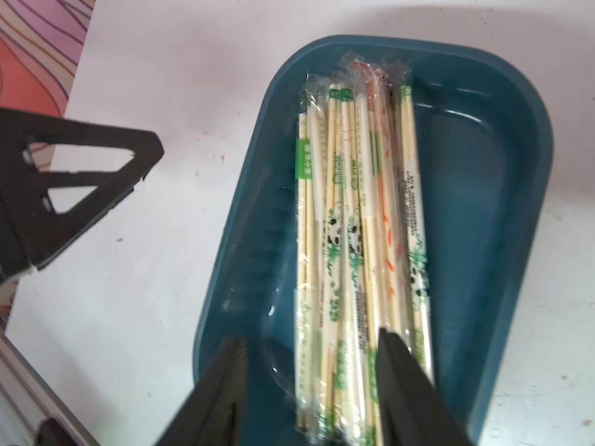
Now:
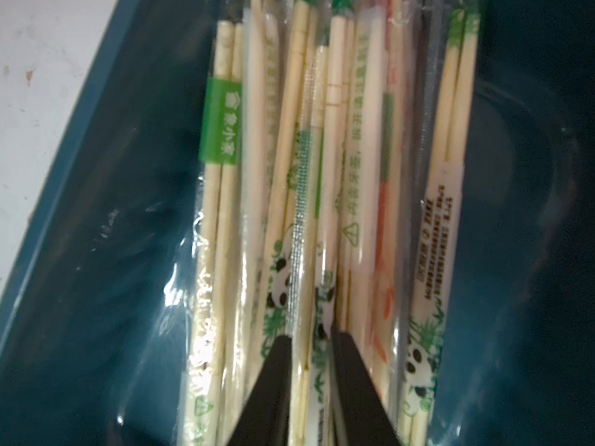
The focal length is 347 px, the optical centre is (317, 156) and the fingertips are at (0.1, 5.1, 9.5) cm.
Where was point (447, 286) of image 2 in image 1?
[421, 225]
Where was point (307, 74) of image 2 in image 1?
[337, 129]
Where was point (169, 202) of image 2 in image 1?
[285, 206]
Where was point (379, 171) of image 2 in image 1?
[371, 167]
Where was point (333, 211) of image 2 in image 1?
[352, 190]
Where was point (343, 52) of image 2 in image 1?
[348, 116]
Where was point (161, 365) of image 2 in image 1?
[285, 289]
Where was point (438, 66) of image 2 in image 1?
[399, 112]
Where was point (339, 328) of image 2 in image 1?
[361, 248]
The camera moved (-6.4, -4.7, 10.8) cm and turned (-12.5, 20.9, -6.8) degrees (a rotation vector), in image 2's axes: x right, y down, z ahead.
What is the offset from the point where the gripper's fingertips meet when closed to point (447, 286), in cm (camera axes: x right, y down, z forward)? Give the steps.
Match in image 1: (421, 225)
Lens distortion: small
Without the rotation = (421, 225) rotated by (12.5, -20.9, 6.8) degrees = (287, 150)
Parallax in x = 287 − 447 = -160 px
Pixels from centre = 287 − 317 = -30 px
Depth = (focal length × move right − pixels from centre × move ahead) ÷ parallax = (347 × (-6.4) − (-30) × 10.8) ÷ (-160) = (-2220.8 − (-324)) ÷ (-160) = -1896.8 ÷ (-160) = 11.9 cm
Right of the camera ≈ 4.5 cm
Down from the camera ≈ 4.2 cm
From the fingertips = (right, down, depth) − fingertips = (4.5, 4.2, 11.9) − (0.1, 5.1, 9.5) = (4.4, -0.9, 2.4) cm
Between the fingers? no
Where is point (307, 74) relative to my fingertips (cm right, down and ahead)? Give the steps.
Match in image 1: (337, 129)
Lens distortion: small
Without the rotation = (337, 129) rotated by (12.5, -20.9, 6.8) degrees = (213, 41)
Parallax in x = 213 − 307 = -94 px
Pixels from centre = 213 − 317 = -104 px
Depth = (focal length × move right − pixels from centre × move ahead) ÷ parallax = (347 × (-6.4) − (-104) × 10.8) ÷ (-94) = (-2220.8 − (-1123.2)) ÷ (-94) = -1097.6 ÷ (-94) = 11.7 cm
Right of the camera ≈ -0.3 cm
Down from the camera ≈ -2.6 cm
From the fingertips = (right, down, depth) − fingertips = (-0.3, -2.6, 11.7) − (0.1, 5.1, 9.5) = (-0.4, -7.7, 2.2) cm
Between the fingers? no
